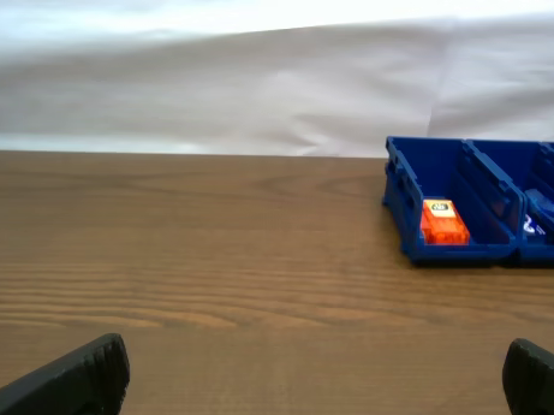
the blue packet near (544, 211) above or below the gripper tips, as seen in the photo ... above
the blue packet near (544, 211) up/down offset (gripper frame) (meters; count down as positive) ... 0.109
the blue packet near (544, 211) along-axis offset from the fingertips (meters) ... 0.328
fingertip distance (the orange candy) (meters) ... 0.332
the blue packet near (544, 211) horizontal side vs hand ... right
